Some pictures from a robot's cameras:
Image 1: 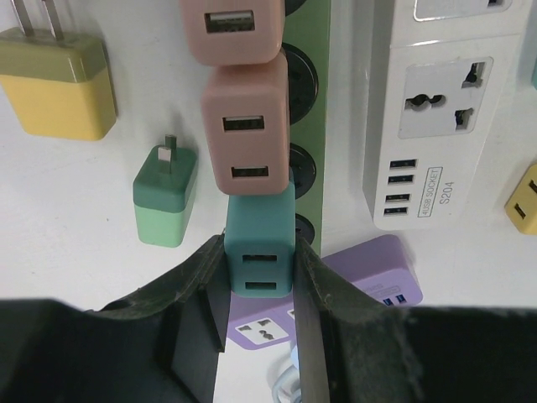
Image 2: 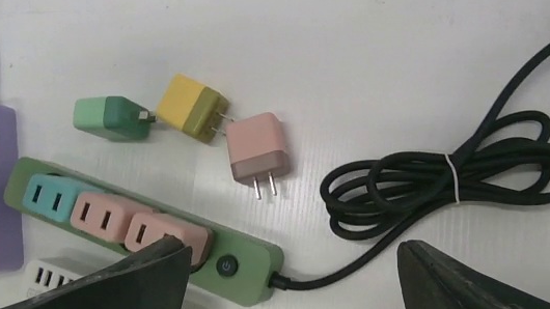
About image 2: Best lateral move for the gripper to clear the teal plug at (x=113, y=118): right.
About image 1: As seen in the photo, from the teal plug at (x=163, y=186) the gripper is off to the right.
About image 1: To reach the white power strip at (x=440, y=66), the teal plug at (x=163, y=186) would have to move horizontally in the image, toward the right.
